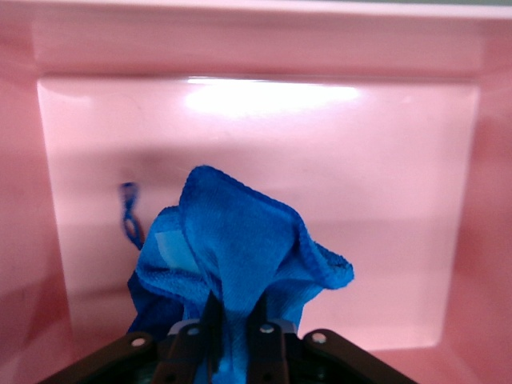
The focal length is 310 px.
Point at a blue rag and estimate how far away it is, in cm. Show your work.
Location: (234, 243)
Edges: (148, 232), (298, 322)
Size in the image = sqrt((298 - 148)^2 + (322 - 232)^2) = 175 px
True size ≈ 8.8 cm
Depth = focal length * true size / size in the image = 310 * 8.8 / 175 = 15.6 cm
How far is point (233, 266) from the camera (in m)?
0.139
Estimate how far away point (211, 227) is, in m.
0.147
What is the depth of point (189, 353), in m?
0.099
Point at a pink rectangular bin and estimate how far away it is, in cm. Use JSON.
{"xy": [363, 114], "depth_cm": 21.2}
